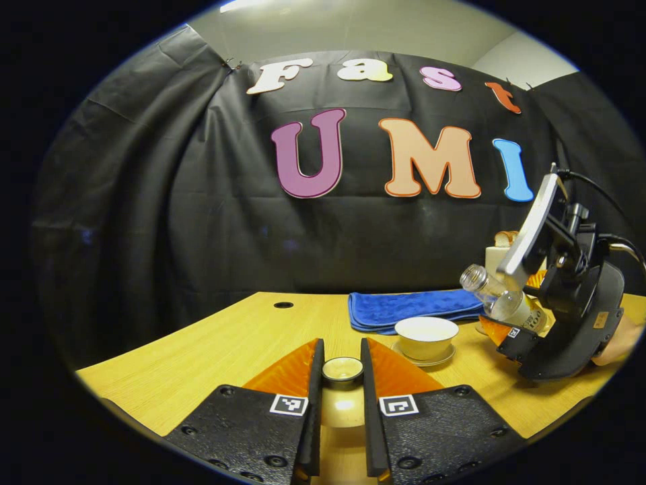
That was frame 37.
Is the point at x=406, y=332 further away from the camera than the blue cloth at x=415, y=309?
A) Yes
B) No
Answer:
B)
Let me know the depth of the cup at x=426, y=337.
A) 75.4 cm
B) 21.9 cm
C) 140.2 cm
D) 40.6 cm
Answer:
B)
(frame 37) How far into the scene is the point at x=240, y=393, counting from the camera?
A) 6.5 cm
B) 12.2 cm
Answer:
A)
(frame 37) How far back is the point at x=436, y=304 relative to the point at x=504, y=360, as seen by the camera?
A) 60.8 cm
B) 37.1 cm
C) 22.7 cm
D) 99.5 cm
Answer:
C)
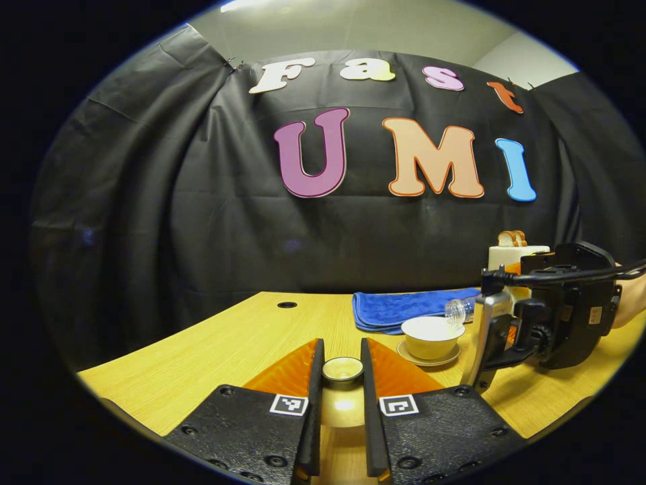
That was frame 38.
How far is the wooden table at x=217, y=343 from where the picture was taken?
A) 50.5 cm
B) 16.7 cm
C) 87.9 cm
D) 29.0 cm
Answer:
D)
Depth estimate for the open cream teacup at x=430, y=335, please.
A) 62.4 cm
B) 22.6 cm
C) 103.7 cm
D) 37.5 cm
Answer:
B)
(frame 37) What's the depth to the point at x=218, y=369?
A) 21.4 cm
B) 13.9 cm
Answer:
A)
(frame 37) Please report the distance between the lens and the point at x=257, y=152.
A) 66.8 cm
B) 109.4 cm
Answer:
A)
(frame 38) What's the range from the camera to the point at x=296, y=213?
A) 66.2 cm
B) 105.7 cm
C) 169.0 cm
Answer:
A)
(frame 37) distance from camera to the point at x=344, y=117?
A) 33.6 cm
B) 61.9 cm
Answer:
B)
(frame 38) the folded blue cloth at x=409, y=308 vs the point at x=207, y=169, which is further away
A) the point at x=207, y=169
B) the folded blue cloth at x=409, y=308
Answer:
A)
